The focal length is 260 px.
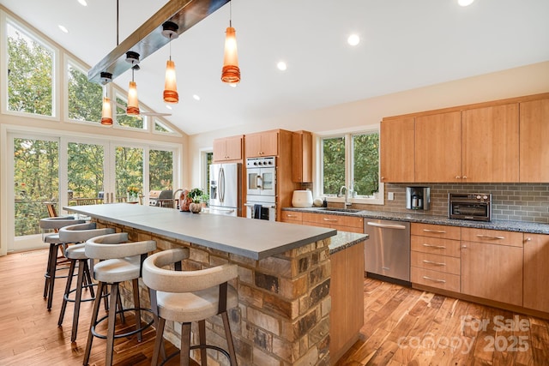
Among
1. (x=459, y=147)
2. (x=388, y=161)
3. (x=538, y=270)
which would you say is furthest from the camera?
(x=388, y=161)

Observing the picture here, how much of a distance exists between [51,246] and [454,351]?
3.94 metres

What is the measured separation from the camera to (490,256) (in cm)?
271

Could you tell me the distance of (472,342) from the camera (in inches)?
85.2

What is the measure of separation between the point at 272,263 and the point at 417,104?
11.1ft

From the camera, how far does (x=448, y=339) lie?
7.20ft

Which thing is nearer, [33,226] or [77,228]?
[77,228]

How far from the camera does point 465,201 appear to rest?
121 inches

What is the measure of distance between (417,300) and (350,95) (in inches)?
118

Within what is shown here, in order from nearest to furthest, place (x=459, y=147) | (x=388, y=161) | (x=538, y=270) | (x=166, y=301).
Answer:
(x=166, y=301) → (x=538, y=270) → (x=459, y=147) → (x=388, y=161)

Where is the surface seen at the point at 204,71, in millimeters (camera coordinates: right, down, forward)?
(-1233, -1967, 4645)

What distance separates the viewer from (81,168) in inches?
222

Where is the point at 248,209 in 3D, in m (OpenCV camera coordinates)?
(-0.49, 0.50, 4.97)

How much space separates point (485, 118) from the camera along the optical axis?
114 inches

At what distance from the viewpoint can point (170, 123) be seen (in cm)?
712

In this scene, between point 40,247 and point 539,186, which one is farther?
point 40,247

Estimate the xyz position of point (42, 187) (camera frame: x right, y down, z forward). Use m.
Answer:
(-4.56, 0.08, 5.18)

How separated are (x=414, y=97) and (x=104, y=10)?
188 inches

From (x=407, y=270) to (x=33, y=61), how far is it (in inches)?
295

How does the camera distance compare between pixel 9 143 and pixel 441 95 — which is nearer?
pixel 441 95

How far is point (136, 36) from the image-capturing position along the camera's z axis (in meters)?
2.53

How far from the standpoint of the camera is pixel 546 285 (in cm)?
244

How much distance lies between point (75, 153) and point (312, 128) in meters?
4.98
